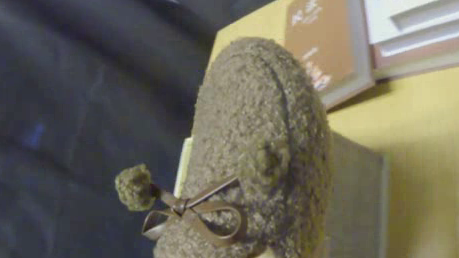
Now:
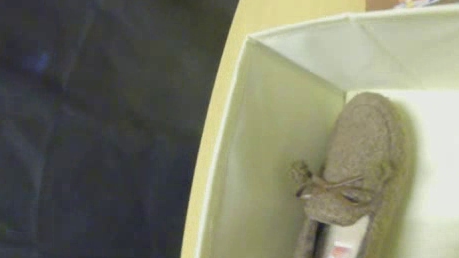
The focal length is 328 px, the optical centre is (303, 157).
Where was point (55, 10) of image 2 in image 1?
[54, 101]
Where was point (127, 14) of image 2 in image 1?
[113, 104]
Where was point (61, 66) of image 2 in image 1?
[64, 148]
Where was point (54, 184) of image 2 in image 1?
[64, 243]
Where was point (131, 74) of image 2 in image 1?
[121, 155]
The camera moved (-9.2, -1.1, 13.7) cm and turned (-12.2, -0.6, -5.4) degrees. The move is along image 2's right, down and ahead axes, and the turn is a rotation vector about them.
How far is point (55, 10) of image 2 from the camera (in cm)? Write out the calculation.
Same point in image 1: (54, 101)
Lens distortion: too large to triangulate
Estimated depth ≈ 42.8 cm
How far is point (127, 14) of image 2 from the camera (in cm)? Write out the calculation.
Same point in image 1: (113, 104)
Lens distortion: too large to triangulate
Estimated depth ≈ 55.0 cm
